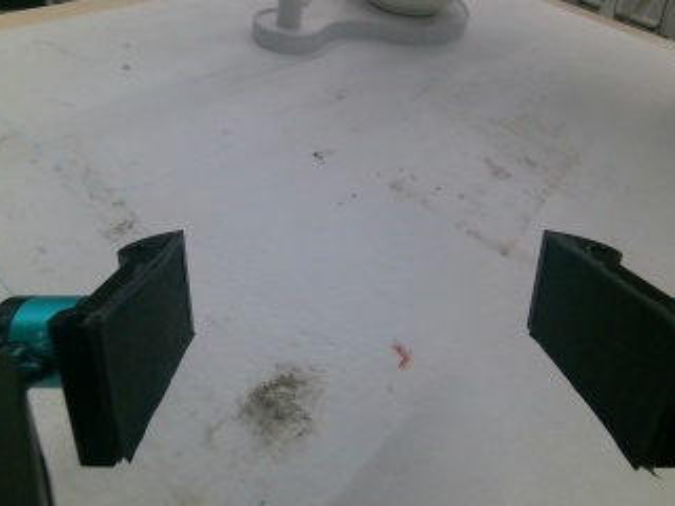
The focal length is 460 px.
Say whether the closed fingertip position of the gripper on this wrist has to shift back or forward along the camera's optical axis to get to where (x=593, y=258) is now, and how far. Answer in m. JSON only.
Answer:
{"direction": "back", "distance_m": 0.022}

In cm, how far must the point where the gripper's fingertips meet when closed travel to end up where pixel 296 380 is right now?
7.1

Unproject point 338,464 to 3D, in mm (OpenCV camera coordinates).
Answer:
(0, 69, 149)

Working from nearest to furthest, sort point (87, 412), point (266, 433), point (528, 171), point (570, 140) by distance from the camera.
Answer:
point (87, 412)
point (266, 433)
point (528, 171)
point (570, 140)

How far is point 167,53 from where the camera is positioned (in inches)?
12.93

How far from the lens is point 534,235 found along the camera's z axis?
25.4cm

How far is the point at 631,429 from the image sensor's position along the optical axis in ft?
0.256

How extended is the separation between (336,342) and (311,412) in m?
0.031

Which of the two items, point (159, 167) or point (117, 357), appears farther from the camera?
point (159, 167)

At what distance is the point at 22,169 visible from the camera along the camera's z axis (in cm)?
21.8

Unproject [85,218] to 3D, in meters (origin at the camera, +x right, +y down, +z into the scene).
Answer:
(-0.115, -0.016, 0.203)

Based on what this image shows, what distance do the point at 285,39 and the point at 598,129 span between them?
25.4 cm

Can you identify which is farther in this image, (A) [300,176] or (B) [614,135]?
(B) [614,135]

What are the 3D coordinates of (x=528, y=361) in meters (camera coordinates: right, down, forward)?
(0.079, 0.045, 0.193)

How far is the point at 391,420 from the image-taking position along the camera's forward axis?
0.163 meters

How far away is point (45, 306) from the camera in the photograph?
0.075 metres

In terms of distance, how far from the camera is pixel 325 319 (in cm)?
18.9

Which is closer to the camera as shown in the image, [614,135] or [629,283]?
[629,283]

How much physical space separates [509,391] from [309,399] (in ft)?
0.261

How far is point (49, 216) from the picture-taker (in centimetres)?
20.0

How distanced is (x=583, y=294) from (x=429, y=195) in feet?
0.575

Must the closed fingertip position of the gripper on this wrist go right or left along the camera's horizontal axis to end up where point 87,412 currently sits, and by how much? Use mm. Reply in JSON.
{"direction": "left", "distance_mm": 44}

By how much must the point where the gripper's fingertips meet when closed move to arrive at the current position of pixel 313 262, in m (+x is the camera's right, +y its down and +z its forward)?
(-0.017, -0.002, 0.097)

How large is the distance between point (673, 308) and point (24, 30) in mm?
408

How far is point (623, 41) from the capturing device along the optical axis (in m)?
0.540

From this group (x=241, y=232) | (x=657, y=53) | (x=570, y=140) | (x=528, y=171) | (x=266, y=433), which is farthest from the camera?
(x=657, y=53)

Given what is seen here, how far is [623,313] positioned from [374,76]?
315 millimetres
